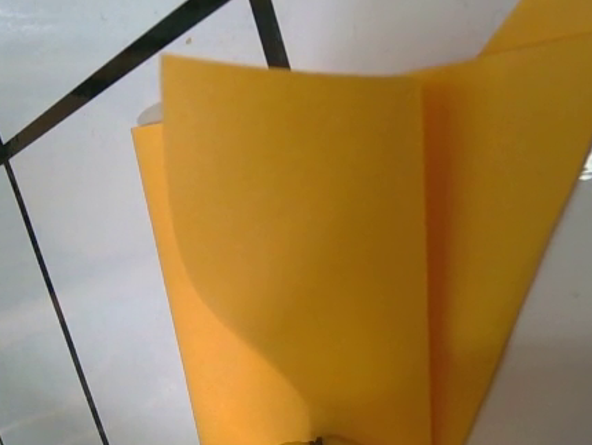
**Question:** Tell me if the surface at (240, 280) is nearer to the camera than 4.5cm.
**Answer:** nope

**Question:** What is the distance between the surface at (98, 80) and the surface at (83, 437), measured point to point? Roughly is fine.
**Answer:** 11cm or so.

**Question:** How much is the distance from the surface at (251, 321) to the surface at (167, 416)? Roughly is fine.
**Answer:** ~5cm

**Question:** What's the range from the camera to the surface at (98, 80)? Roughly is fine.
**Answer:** Somewhere near 11cm.

